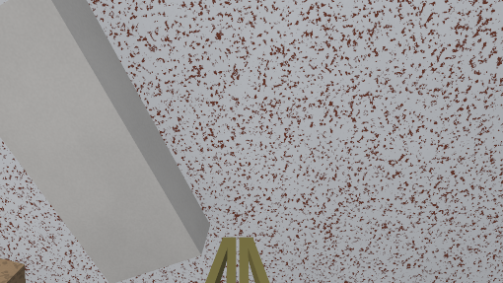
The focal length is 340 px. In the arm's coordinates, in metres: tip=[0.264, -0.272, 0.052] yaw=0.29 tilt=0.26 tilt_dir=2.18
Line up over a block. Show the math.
Block: pixel (79, 129)
Where the gripper would land: (246, 185)
Error right in the picture: about -0.053 m
Error up in the picture: about 0.027 m
Picture right, in the arm's axes = (cos(yaw), sin(yaw)) = (cos(0.29), sin(0.29)) = (0.958, 0.286)
Picture up, in the arm's axes = (-sin(yaw), cos(yaw)) = (-0.286, 0.958)
Move = error right * picture right + error up * picture up = -0.053 * (0.958, 0.286) + 0.027 * (-0.286, 0.958) = (-0.058, 0.011) m
Goal = tip + move = (0.264, -0.272) + (-0.058, 0.011) = (0.206, -0.261) m
Length of the move = sqrt((-0.058)^2 + 0.011^2) = 0.059 m
Already lined up (within 0.02 m)? 0.059 >= 0.02, so no
